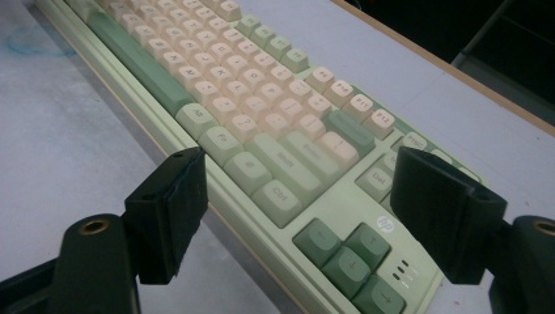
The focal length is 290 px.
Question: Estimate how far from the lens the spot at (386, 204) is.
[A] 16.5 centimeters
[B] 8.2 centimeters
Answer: [A]

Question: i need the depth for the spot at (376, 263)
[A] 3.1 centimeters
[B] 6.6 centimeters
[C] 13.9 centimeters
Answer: [C]

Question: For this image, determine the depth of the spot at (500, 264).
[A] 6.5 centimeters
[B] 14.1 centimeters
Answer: [A]

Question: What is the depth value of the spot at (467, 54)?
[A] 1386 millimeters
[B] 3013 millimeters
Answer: [A]

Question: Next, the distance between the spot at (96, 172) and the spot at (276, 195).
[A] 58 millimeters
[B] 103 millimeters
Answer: [B]

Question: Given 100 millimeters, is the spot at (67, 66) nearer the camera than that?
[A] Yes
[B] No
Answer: [B]

